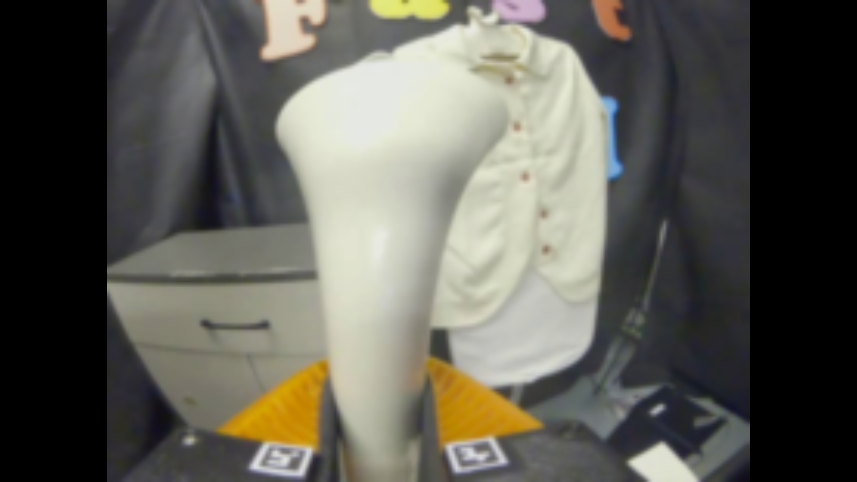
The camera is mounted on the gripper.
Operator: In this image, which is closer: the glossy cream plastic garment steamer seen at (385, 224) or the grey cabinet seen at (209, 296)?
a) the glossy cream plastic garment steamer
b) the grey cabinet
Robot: a
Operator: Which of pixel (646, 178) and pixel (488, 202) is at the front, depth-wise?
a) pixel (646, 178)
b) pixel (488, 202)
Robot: b
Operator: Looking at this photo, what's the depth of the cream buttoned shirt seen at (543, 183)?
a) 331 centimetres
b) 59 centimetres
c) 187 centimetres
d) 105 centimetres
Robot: b
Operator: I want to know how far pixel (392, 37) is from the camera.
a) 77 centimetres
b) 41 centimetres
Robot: a
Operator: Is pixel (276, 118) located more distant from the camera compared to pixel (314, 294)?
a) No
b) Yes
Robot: b
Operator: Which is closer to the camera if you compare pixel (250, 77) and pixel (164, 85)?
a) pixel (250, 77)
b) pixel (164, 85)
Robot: b
